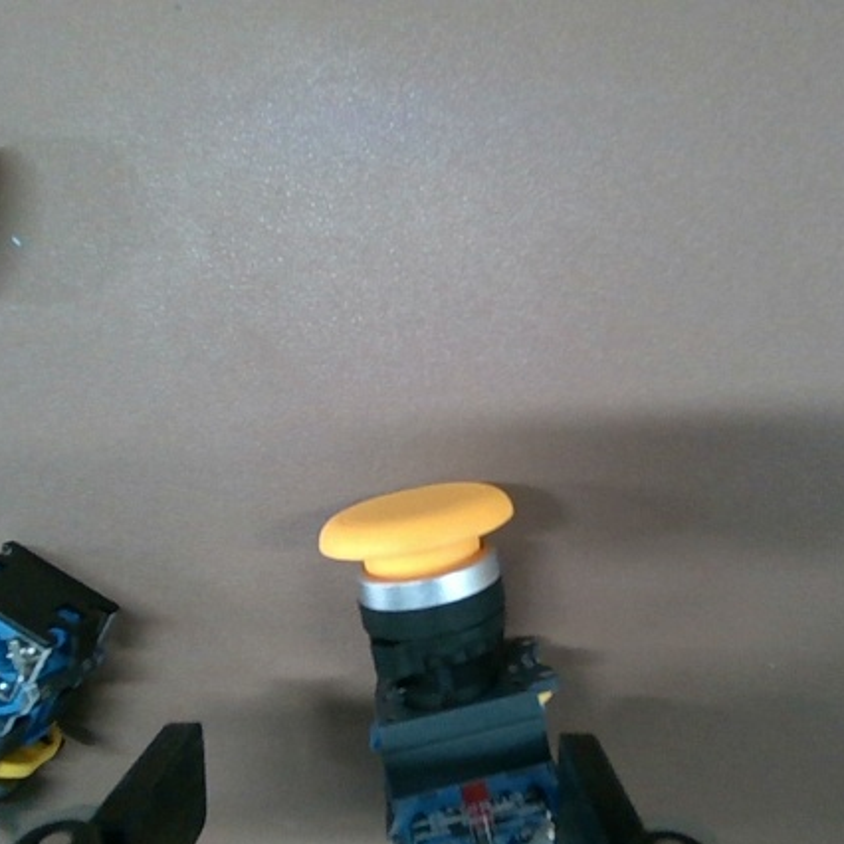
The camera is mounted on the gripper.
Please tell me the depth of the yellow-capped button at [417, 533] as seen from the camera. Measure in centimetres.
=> 14.7 cm.
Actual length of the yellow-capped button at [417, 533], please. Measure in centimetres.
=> 3.8 cm.
